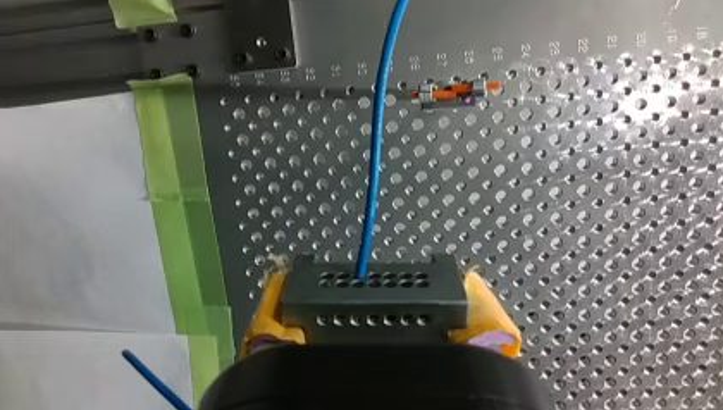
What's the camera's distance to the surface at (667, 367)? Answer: Estimated at 16.2 inches.
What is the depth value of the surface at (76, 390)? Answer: The depth is 19.2 inches.
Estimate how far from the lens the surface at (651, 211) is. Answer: 15.4 inches.
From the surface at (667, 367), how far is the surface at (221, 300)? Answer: Best guess: 14.6 inches.
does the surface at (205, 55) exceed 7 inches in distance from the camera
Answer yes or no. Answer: yes
